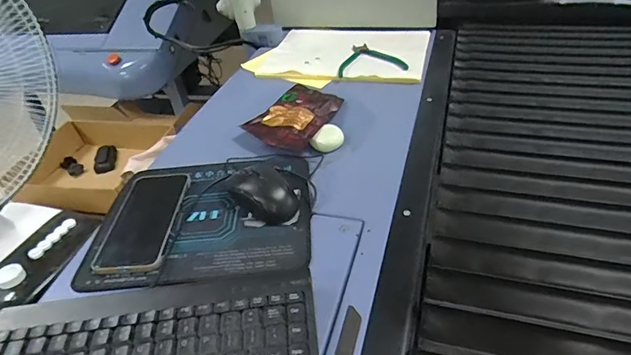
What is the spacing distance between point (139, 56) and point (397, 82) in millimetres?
968

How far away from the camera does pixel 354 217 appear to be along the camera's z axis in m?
0.504

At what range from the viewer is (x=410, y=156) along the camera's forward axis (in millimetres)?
589

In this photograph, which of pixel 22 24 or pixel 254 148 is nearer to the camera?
pixel 254 148

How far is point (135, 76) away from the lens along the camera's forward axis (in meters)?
1.362

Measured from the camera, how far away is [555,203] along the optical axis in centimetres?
48.9

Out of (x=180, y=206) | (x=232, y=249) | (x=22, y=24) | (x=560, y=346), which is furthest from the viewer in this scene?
(x=22, y=24)

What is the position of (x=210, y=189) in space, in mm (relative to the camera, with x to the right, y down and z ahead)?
(-137, 15, 566)

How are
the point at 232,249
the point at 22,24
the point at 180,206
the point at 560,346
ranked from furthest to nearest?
the point at 22,24 → the point at 180,206 → the point at 232,249 → the point at 560,346

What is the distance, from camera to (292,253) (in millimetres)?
467

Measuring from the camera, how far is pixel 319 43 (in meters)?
0.900

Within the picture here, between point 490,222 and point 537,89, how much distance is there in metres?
0.349

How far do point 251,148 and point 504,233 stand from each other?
37.0cm

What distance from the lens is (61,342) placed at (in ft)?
1.238

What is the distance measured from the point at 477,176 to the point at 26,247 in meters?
0.808

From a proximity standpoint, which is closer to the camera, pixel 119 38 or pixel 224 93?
pixel 224 93

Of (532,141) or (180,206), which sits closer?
(180,206)

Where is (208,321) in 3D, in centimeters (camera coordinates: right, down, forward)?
(-9.4, 12.7, 38.2)

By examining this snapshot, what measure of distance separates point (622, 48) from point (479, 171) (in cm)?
54.3

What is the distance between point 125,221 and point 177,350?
21.3 cm

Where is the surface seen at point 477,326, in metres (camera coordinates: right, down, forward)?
(0.146, 0.134, 0.391)

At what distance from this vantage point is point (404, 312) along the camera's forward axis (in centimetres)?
40.2

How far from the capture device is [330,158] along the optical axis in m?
0.606
